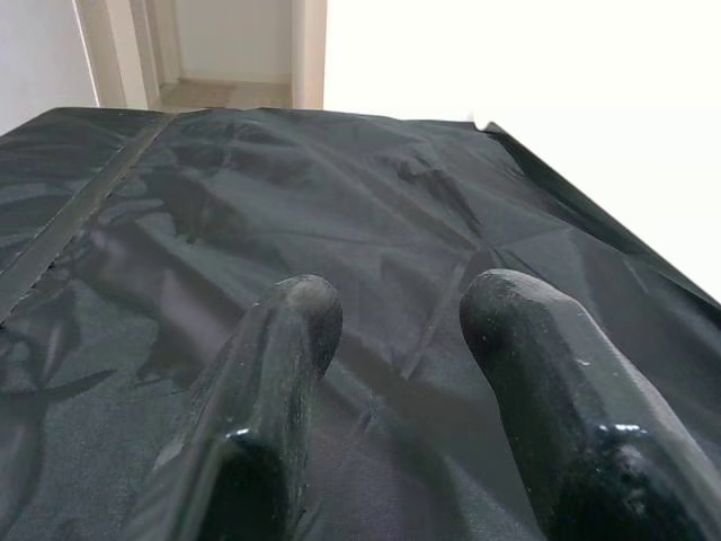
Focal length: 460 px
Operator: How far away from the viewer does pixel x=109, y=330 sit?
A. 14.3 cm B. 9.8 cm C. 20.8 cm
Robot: C. 20.8 cm
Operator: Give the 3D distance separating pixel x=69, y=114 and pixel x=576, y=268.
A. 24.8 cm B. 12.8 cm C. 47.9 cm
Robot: C. 47.9 cm
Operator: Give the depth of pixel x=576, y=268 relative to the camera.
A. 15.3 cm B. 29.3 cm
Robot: B. 29.3 cm
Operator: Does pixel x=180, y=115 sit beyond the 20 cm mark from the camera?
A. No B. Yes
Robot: B. Yes
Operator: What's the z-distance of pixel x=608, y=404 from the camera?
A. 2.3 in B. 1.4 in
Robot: A. 2.3 in
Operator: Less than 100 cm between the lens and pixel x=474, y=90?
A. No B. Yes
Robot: B. Yes
